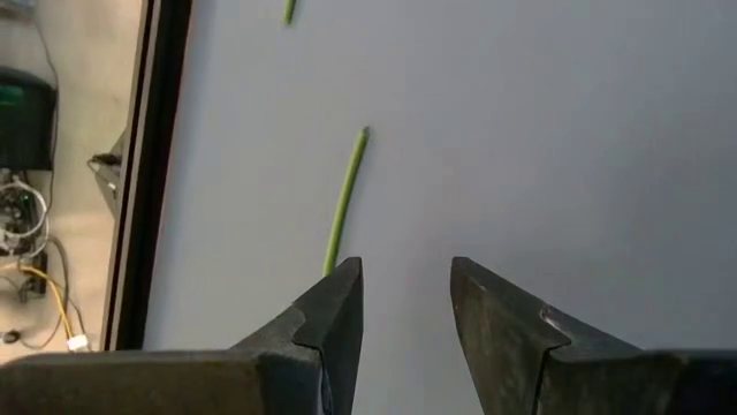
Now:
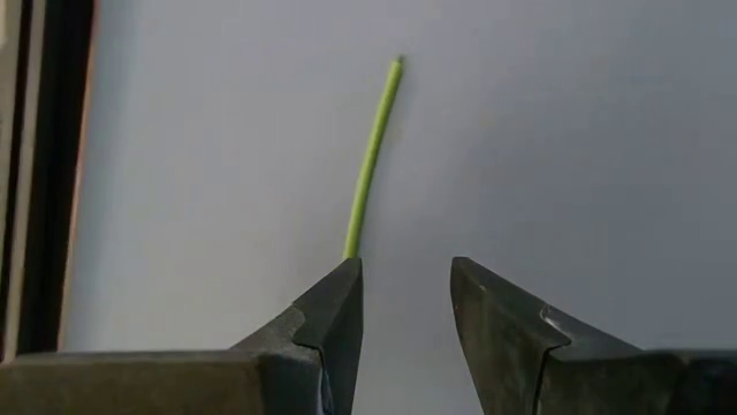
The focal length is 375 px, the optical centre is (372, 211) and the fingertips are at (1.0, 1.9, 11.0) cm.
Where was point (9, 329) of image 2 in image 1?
[114, 323]
